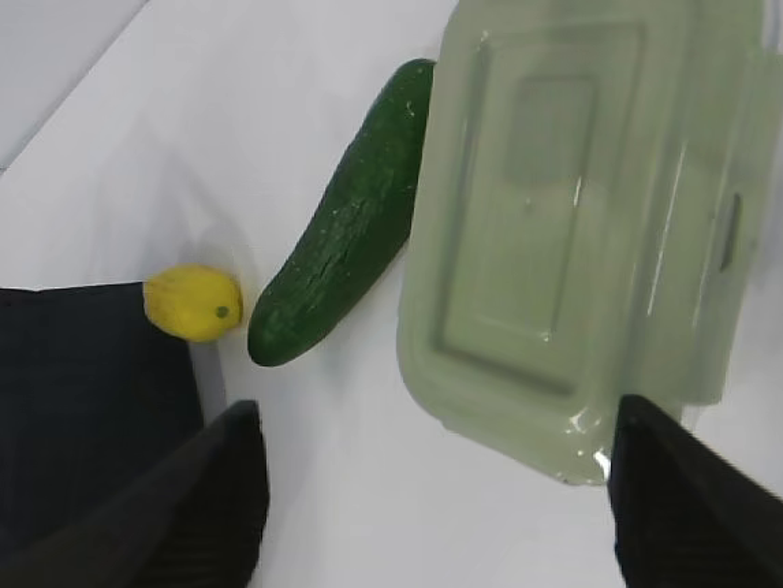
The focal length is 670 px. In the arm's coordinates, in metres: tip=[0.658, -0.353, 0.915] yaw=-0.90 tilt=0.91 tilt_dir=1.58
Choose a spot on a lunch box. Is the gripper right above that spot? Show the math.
Lunch box: at (586, 220)
Where the gripper would land: (718, 405)
Error right in the image ~ -0.007 m
Error up in the image ~ 0.051 m
Image right, in the arm's axes = (cos(yaw), sin(yaw)) = (cos(-0.90), sin(-0.90)) = (0.622, -0.783)
Image up, in the arm's axes = (-sin(yaw), cos(yaw)) = (0.783, 0.622)
Move = error right * image right + error up * image up = -0.007 * (0.622, -0.783) + 0.051 * (0.783, 0.622) = (0.036, 0.037) m
Target = tip + move = (0.658, -0.353) + (0.036, 0.037) = (0.694, -0.316) m
Distance to move = sqrt(0.036**2 + 0.037**2) = 0.052 m
Lined up (within 0.02 m)? 0.052 >= 0.02, so no
